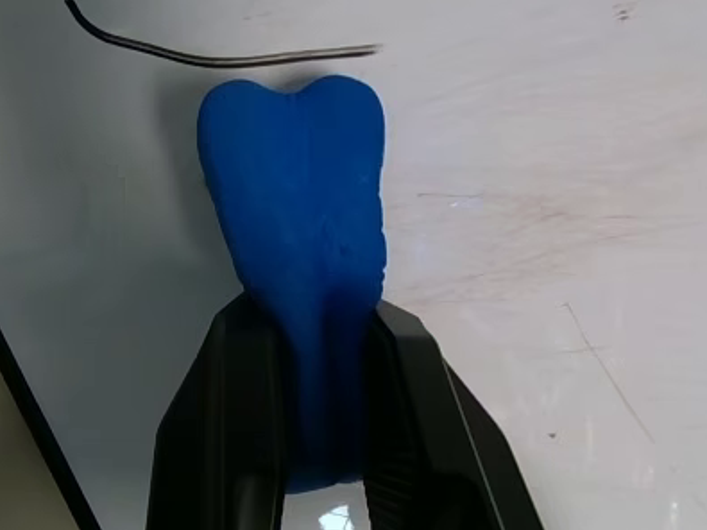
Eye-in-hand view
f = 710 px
Query: the depth at the eraser at [292, 235]? In millimetres, please. No need to be exact.
Result: 118
Query: Not the pixel distance, the real one: how far is the surface at [296, 396] from the eraser at [292, 235]? In millimetres, please. No need to be exact.
Result: 27
Query: What depth would a depth sensor at the camera report for the surface at [101, 104]? In millimetres, please. No need to be exact.
Result: 162
Query: Which has the larger distance to the camera, the surface at [577, 110] or the surface at [487, 450]?
Result: surface at [577, 110]
